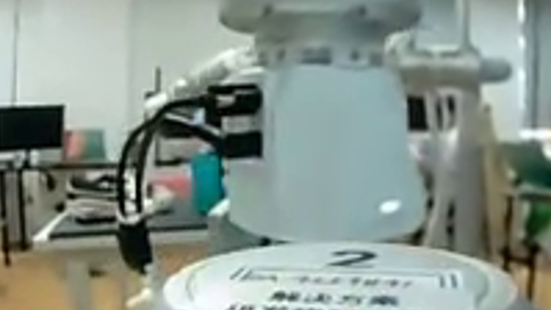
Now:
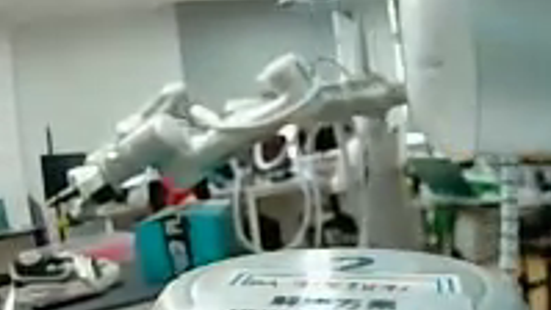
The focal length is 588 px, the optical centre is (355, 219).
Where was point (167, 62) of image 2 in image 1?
hidden
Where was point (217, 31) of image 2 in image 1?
out of view
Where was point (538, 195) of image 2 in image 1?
out of view
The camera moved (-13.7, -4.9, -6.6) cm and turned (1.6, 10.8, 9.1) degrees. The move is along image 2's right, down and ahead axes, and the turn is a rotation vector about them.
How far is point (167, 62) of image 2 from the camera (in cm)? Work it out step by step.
In image 1: hidden, so can't triangulate
Depth by eye ≈ 483.1 cm
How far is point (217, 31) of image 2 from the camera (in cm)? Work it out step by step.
In image 1: out of view, so can't triangulate
Depth by eye ≈ 483.1 cm
